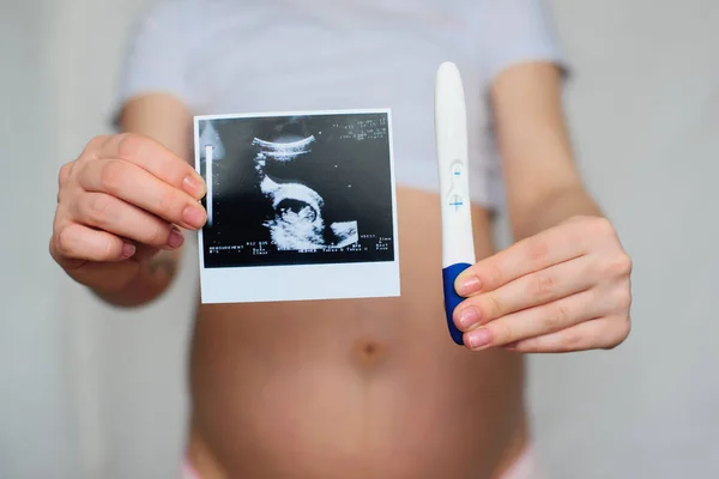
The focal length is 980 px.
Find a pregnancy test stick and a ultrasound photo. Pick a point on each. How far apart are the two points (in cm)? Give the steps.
Pregnancy test stick: at (452, 187), depth ~ 47.2 cm
Ultrasound photo: at (298, 196), depth ~ 49.8 cm
Offset across the image ~ 7.6 cm
Depth offset = 49.8 - 47.2 = 2.6 cm
Distance = sqrt(offset across the image**2 + depth offset**2) = sqrt(7.6**2 + 2.6**2) = 8.0 cm
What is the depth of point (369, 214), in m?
0.50
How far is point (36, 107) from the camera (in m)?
0.58
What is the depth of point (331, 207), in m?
0.50
